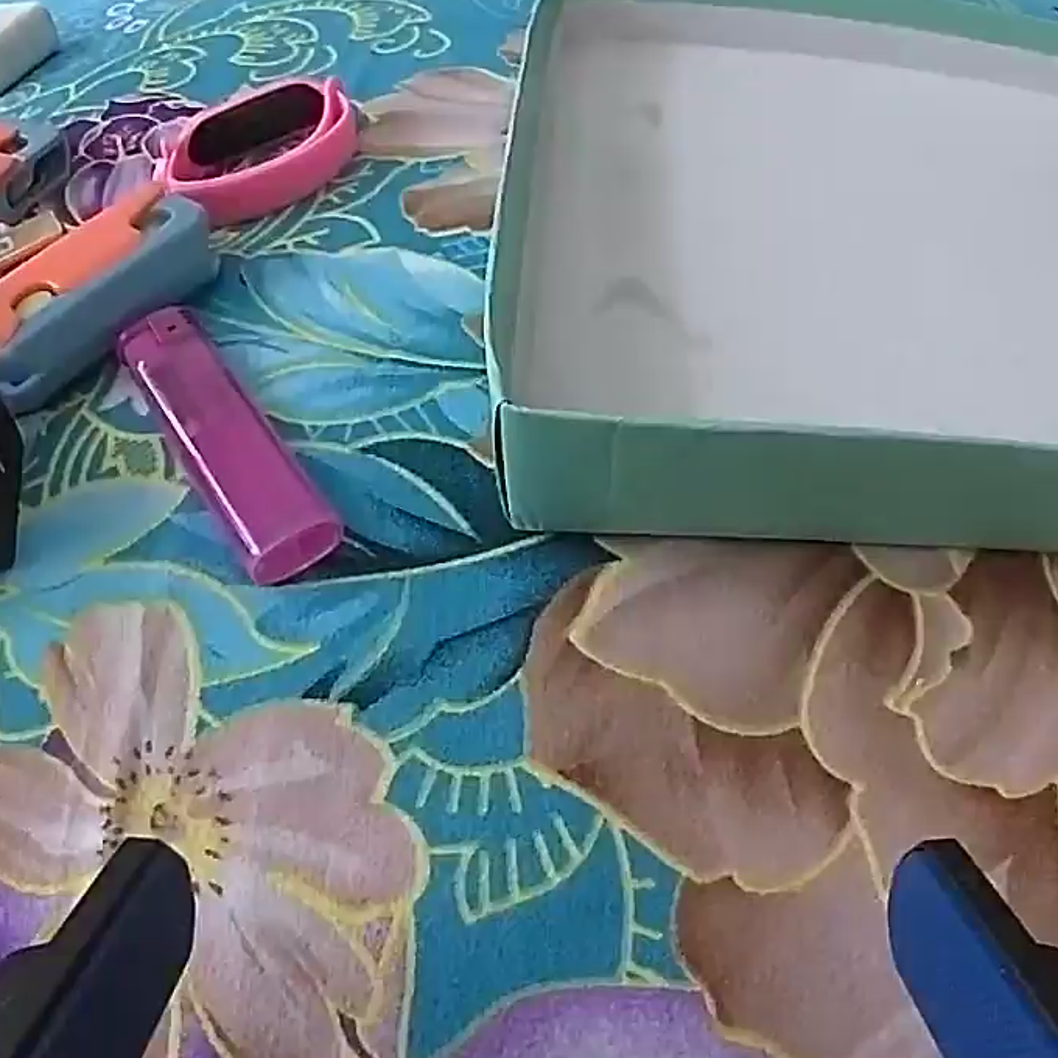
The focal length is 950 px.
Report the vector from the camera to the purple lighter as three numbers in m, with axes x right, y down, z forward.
(-0.060, -0.029, 0.180)
